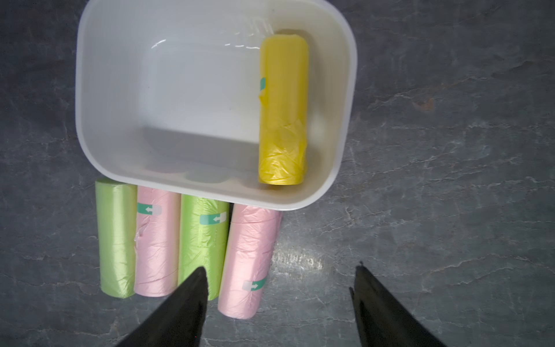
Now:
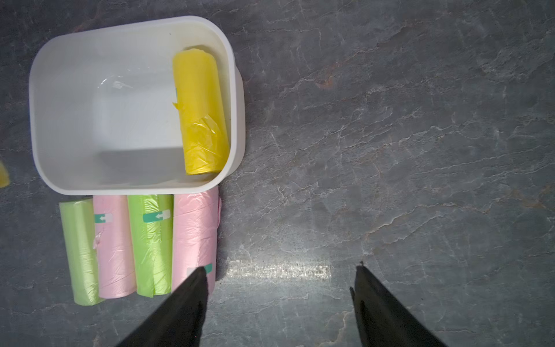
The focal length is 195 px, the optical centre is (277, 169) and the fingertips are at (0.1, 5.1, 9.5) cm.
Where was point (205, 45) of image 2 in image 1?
[307, 32]
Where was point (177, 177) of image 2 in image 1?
[238, 176]
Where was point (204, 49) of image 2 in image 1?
[305, 37]
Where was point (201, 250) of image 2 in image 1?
[261, 264]
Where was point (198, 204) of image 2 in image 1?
[266, 215]
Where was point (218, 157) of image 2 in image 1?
[301, 170]
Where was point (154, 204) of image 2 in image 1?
[214, 206]
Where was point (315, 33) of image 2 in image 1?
[425, 44]
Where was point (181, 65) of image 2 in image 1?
[278, 53]
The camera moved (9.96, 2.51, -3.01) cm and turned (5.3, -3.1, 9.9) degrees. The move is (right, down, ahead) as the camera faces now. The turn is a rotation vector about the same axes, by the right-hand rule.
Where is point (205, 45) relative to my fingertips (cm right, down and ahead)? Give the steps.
Same point in image 1: (307, 32)
Lens distortion: small
Corrected for the turn = (307, 32) rotated by (-5.3, 3.1, -9.9) degrees = (294, 53)
Parallax in x = 294 - 205 = 89 px
Pixels from centre = 294 - 277 = 17 px
Depth = (focal length * move right - pixels from centre * move ahead) / parallax = (195 * 9.96 - 17 * (-3.01)) / 89 = (1942.2 - (-51.17)) / 89 = 1993.37 / 89 = 22.4 cm
Right of the camera ≈ -8.3 cm
Down from the camera ≈ -13.4 cm
From the fingertips = (right, down, depth) - fingertips = (-8.3, -13.4, 22.4) - (0.1, 5.1, 9.5) = (-8.4, -18.5, 12.9) cm
Between the fingers? no
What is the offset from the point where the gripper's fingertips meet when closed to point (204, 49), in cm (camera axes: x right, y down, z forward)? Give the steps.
Same point in image 1: (305, 37)
Lens distortion: small
Corrected for the turn = (305, 37) rotated by (-5.3, 3.1, -9.9) degrees = (293, 58)
Parallax in x = 293 - 204 = 89 px
Pixels from centre = 293 - 277 = 16 px
Depth = (focal length * move right - pixels from centre * move ahead) / parallax = (195 * 9.96 - 16 * (-3.01)) / 89 = (1942.2 - (-48.16)) / 89 = 1990.36 / 89 = 22.4 cm
Right of the camera ≈ -8.4 cm
Down from the camera ≈ -12.9 cm
From the fingertips = (right, down, depth) - fingertips = (-8.4, -12.9, 22.4) - (0.1, 5.1, 9.5) = (-8.5, -18.0, 12.9) cm
Between the fingers? no
